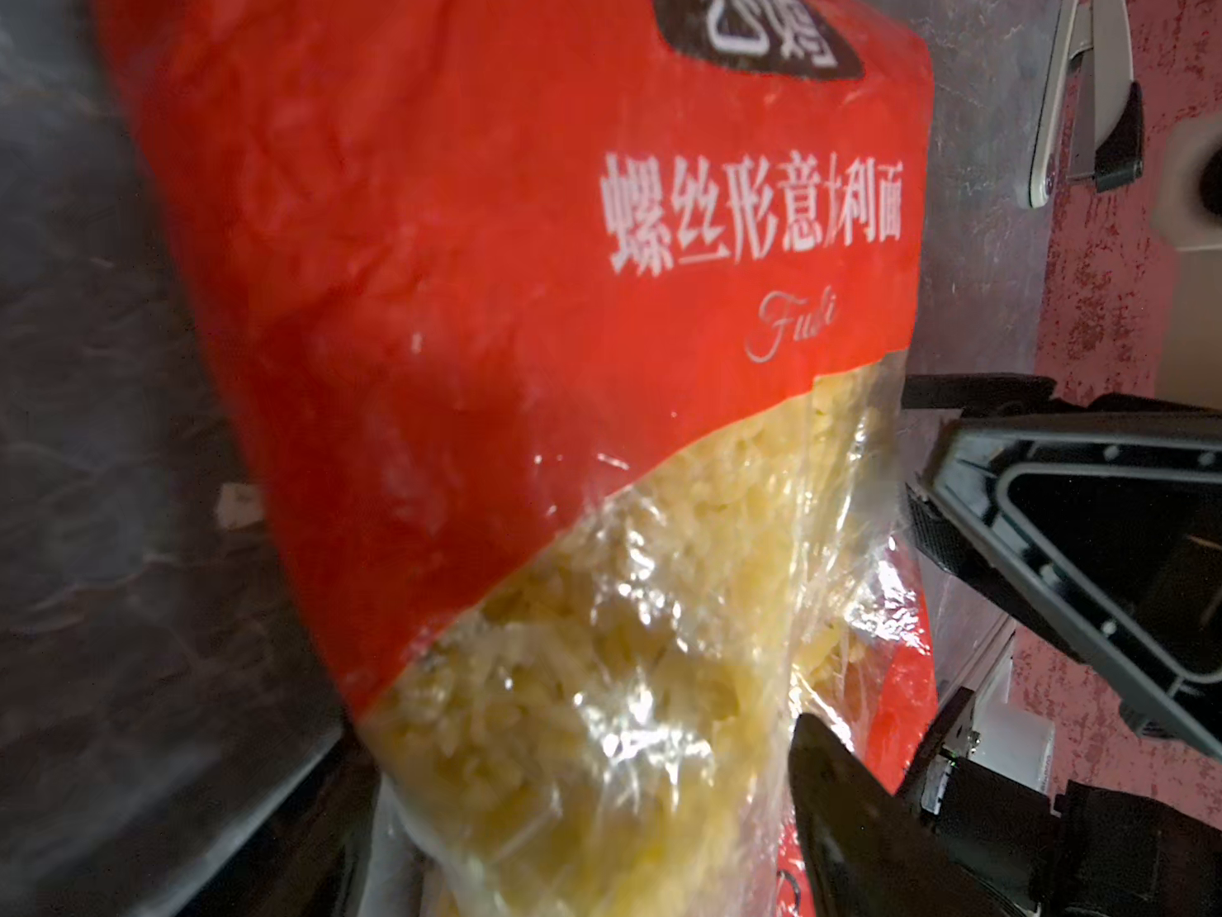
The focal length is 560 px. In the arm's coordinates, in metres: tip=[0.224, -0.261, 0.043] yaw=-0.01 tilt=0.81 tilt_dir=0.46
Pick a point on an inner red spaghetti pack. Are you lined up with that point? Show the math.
Inner red spaghetti pack: pixel (544, 178)
Where the gripper would land if lowered straight down: (580, 753)
Offset right in the image ≈ -0.017 m
Offset up in the image ≈ 0.082 m
Image right, in the arm's axes = (cos(yaw), sin(yaw)) = (cos(-0.01), sin(-0.01)) = (1.000, -0.010)
Image up, in the arm's axes = (-sin(yaw), cos(yaw)) = (0.010, 1.000)
Move = offset right * image right + offset up * image up = -0.017 * (1.000, -0.010) + 0.082 * (0.010, 1.000) = (-0.016, 0.082) m
Target = tip + move = (0.224, -0.261) + (-0.016, 0.082) = (0.208, -0.179) m
Length of the move = sqrt((-0.016)^2 + 0.082^2) = 0.084 m
Lined up (within 0.02 m)? 0.084 >= 0.02, so no
